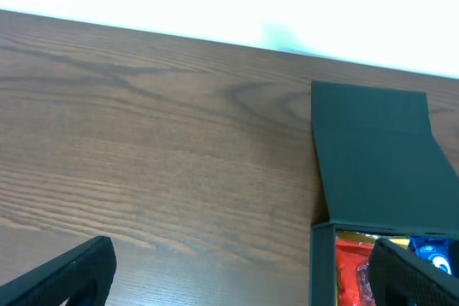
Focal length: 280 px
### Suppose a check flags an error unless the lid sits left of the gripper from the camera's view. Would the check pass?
no

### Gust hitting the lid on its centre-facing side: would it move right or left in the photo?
right

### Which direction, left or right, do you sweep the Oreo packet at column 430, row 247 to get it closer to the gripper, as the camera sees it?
left

